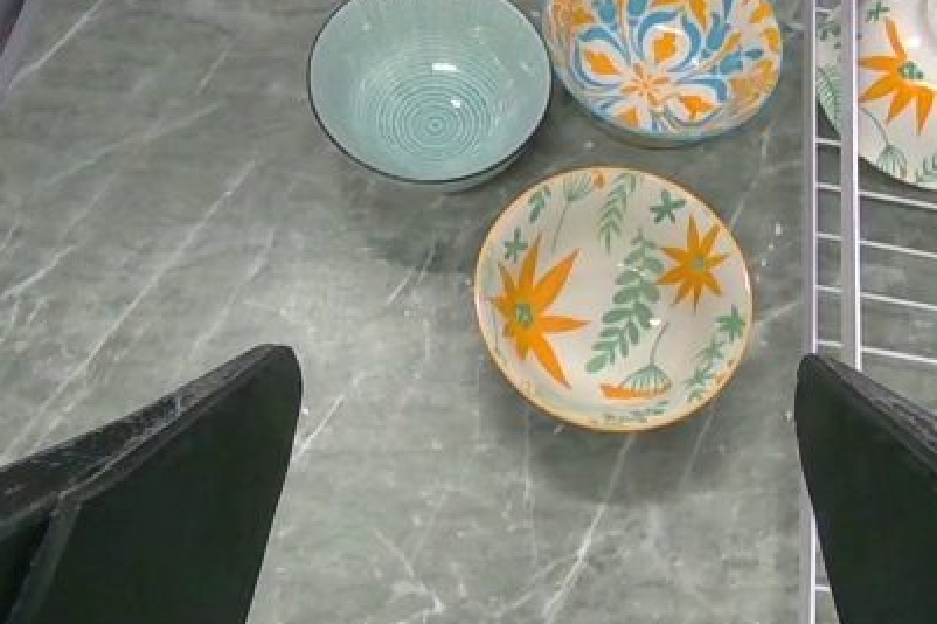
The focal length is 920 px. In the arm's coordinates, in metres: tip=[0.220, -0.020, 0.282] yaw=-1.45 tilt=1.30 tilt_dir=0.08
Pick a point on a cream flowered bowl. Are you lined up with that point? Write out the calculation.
Cream flowered bowl: at (613, 283)
Spot straight below the gripper: (478, 554)
Error right in the picture: about 0.059 m
Error up in the picture: about 0.125 m
Picture right, in the arm's axes = (cos(yaw), sin(yaw)) = (cos(-1.45), sin(-1.45)) = (0.121, -0.993)
Picture up, in the arm's axes = (-sin(yaw), cos(yaw)) = (0.993, 0.121)
Move = error right * picture right + error up * picture up = 0.059 * (0.121, -0.993) + 0.125 * (0.993, 0.121) = (0.131, -0.043) m
Goal = tip + move = (0.220, -0.020) + (0.131, -0.043) = (0.351, -0.063) m
Distance to move = sqrt(0.131^2 + (-0.043)^2) = 0.138 m
Lined up (within 0.02 m)? 0.138 >= 0.02, so no
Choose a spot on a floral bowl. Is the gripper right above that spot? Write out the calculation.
Floral bowl: at (664, 43)
Spot straight below the gripper: (478, 554)
Error right in the picture: about 0.090 m
Error up in the picture: about 0.267 m
Picture right, in the arm's axes = (cos(yaw), sin(yaw)) = (cos(-1.45), sin(-1.45)) = (0.121, -0.993)
Picture up, in the arm's axes = (-sin(yaw), cos(yaw)) = (0.993, 0.121)
Move = error right * picture right + error up * picture up = 0.090 * (0.121, -0.993) + 0.267 * (0.993, 0.121) = (0.276, -0.057) m
Goal = tip + move = (0.220, -0.020) + (0.276, -0.057) = (0.496, -0.077) m
Distance to move = sqrt(0.276^2 + (-0.057)^2) = 0.282 m
Lined up (within 0.02 m)? 0.282 >= 0.02, so no
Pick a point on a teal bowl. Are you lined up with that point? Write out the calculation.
Teal bowl: at (431, 82)
Spot straight below the gripper: (478, 554)
Error right in the picture: about -0.034 m
Error up in the picture: about 0.218 m
Picture right, in the arm's axes = (cos(yaw), sin(yaw)) = (cos(-1.45), sin(-1.45)) = (0.121, -0.993)
Picture up, in the arm's axes = (-sin(yaw), cos(yaw)) = (0.993, 0.121)
Move = error right * picture right + error up * picture up = -0.034 * (0.121, -0.993) + 0.218 * (0.993, 0.121) = (0.212, 0.060) m
Goal = tip + move = (0.220, -0.020) + (0.212, 0.060) = (0.432, 0.040) m
Distance to move = sqrt(0.212^2 + 0.060^2) = 0.220 m
Lined up (within 0.02 m)? 0.220 >= 0.02, so no
